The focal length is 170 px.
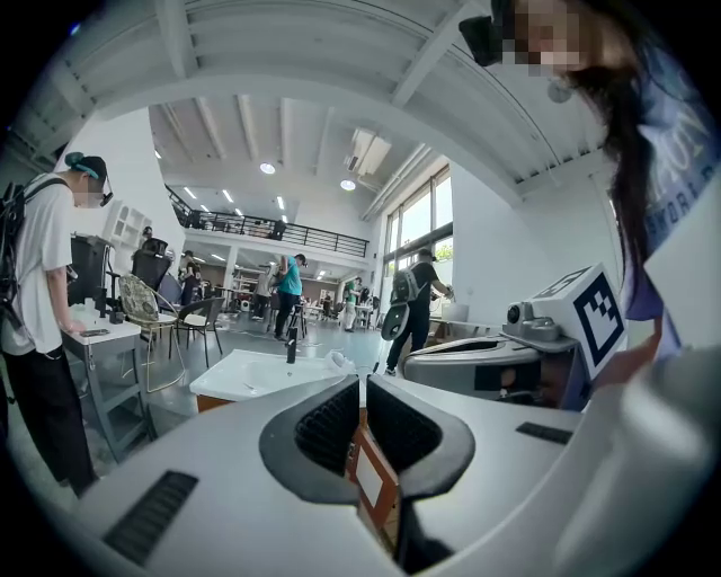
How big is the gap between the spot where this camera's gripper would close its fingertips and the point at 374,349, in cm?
321.6

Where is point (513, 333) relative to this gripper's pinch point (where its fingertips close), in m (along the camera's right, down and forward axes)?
(0.141, -0.012, 0.024)

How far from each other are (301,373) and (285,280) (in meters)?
2.360

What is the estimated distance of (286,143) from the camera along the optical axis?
391.5 cm

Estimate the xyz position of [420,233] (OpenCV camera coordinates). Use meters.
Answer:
(1.548, -1.532, 4.278)

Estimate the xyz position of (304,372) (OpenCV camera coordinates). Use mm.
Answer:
(-270, 380, 732)

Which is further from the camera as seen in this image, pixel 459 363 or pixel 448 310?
pixel 448 310

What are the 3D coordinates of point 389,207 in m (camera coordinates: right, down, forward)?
(0.946, -2.964, 5.654)

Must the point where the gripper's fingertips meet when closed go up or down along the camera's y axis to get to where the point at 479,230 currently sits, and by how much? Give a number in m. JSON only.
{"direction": "up", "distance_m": 1.003}

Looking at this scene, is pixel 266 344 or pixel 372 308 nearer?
pixel 266 344

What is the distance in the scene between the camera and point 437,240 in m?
3.609

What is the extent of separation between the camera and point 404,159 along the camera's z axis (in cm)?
411.7

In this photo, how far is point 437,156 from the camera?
3.229m

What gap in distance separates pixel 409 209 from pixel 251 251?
550.2cm

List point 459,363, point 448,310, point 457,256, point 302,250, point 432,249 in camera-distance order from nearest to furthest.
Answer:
point 459,363 → point 448,310 → point 457,256 → point 432,249 → point 302,250

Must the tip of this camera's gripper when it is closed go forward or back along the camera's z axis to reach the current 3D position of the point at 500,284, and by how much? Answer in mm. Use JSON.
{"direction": "forward", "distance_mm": 1786}

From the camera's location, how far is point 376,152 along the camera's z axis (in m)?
4.028

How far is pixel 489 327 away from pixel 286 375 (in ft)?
5.878

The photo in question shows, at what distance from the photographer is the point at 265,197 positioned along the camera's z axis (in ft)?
16.757

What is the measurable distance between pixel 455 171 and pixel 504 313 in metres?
2.814

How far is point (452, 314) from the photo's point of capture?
7.009 ft

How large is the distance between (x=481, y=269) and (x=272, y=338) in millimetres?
3621

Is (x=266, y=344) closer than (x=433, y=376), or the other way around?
(x=433, y=376)

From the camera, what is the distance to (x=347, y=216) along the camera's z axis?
6337mm

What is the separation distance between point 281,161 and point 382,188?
3621mm

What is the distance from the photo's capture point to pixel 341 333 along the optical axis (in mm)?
4354

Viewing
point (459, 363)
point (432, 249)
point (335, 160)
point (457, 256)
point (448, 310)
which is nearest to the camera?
point (459, 363)
